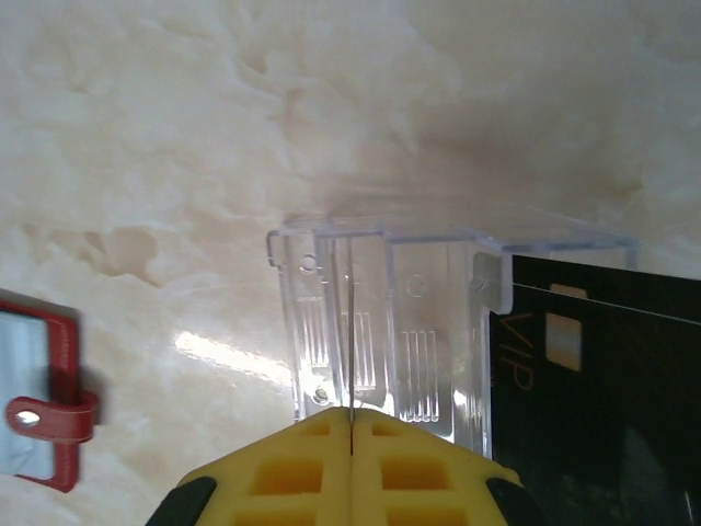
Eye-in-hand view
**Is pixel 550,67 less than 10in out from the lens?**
Yes

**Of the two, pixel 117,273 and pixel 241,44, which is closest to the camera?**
Pixel 241,44

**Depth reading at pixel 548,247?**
6.6in

